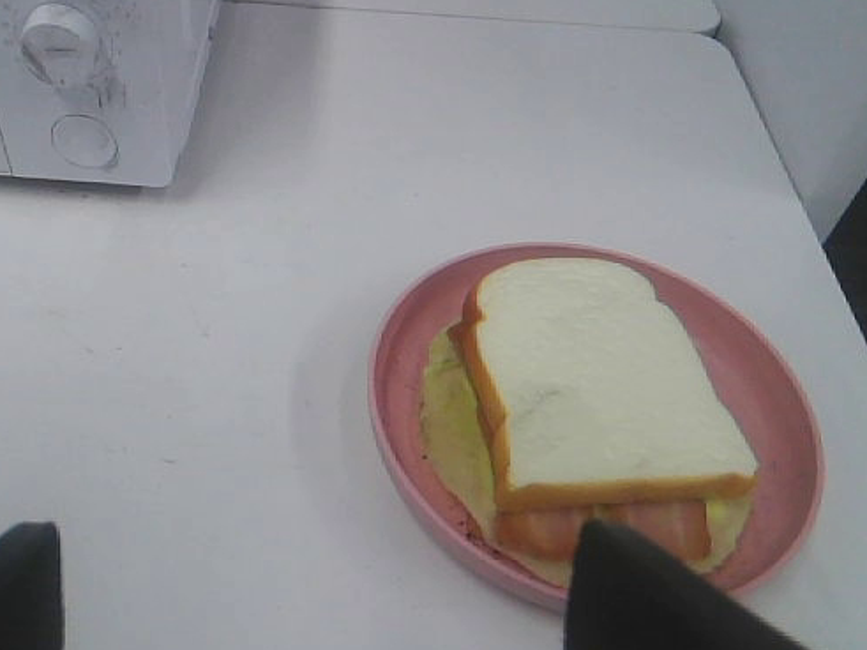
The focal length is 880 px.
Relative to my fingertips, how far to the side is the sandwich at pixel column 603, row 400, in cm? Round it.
For the sandwich at pixel column 603, row 400: 13 cm to the right.
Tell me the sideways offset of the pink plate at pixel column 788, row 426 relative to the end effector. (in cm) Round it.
Best guess: 23 cm to the right.
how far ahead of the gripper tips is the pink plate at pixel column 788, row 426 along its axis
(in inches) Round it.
11 in in the pointing direction.
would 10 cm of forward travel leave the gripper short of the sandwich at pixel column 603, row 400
Yes.
